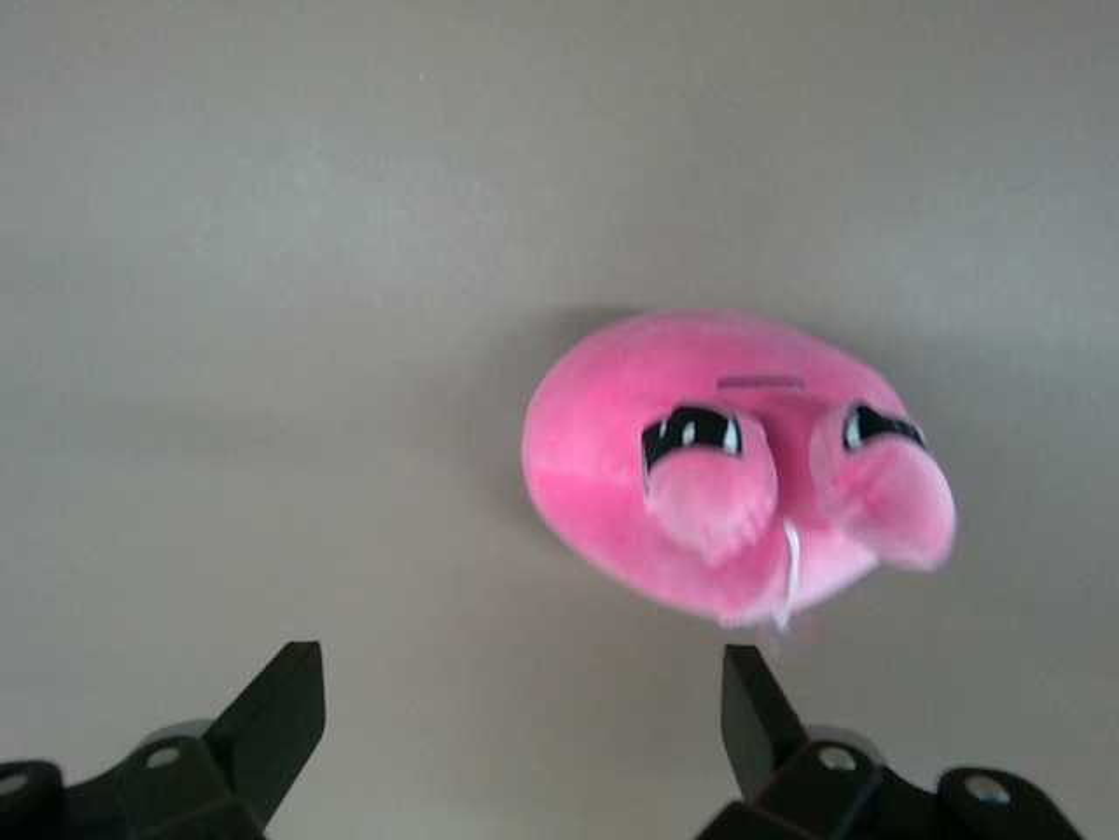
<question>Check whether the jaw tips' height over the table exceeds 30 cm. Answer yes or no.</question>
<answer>no</answer>
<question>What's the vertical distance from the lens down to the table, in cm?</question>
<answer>approximately 38.9 cm</answer>
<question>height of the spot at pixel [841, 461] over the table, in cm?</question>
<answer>approximately 15.5 cm</answer>
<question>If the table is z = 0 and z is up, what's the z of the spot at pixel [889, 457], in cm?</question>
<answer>approximately 16.0 cm</answer>
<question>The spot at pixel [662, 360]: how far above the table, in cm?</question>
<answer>approximately 9.7 cm</answer>
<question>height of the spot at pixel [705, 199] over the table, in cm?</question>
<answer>approximately 0.0 cm</answer>
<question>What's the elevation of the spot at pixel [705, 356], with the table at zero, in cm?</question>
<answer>approximately 10.1 cm</answer>
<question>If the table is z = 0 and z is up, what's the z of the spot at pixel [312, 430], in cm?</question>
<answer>approximately 0.0 cm</answer>
